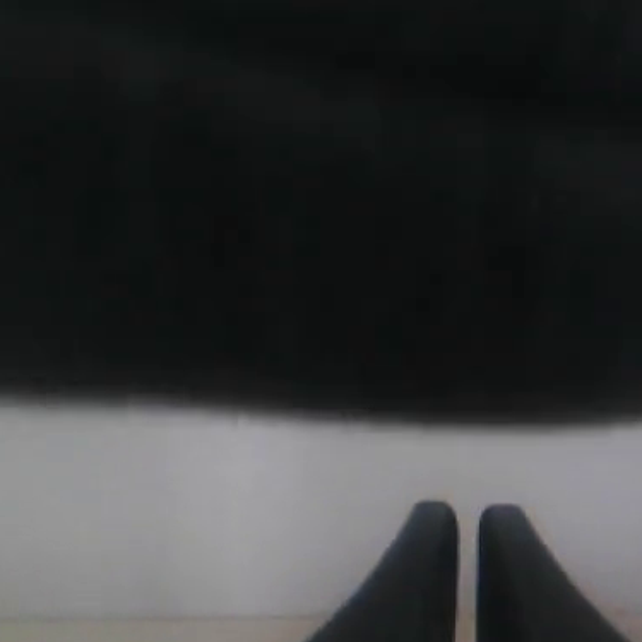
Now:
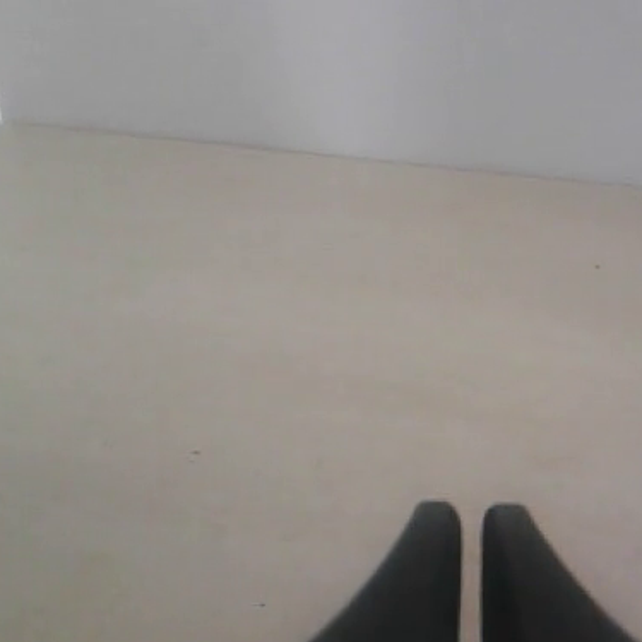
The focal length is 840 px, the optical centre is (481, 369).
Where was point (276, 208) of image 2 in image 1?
out of view
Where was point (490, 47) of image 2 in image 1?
[371, 510]
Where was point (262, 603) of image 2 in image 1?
out of view
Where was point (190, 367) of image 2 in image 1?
out of view
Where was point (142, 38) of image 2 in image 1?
[53, 536]
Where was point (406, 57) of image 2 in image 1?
[298, 526]
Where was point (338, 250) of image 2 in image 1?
out of view
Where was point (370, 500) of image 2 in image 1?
out of view
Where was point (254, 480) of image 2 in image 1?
out of view
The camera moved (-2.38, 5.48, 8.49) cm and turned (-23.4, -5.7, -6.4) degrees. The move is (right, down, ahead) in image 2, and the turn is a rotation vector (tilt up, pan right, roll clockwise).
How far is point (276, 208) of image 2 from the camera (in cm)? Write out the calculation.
In image 1: out of view, so can't triangulate
Depth by eye ≈ 59.8 cm
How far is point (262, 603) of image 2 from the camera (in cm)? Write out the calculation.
In image 1: out of view, so can't triangulate
Depth by eye ≈ 32.0 cm
